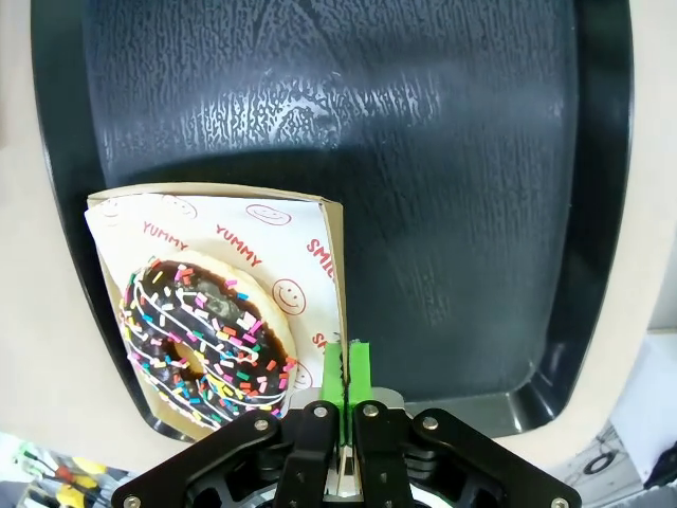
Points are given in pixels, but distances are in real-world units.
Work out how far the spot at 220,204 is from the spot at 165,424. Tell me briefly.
Best guess: 7.1 in.
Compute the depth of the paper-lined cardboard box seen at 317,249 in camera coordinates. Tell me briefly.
It's 5.4 in away.
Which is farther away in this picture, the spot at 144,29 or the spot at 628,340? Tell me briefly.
Farther: the spot at 628,340
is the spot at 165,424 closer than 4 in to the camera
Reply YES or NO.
NO
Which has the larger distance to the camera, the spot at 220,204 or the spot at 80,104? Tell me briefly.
The farther one is the spot at 80,104.
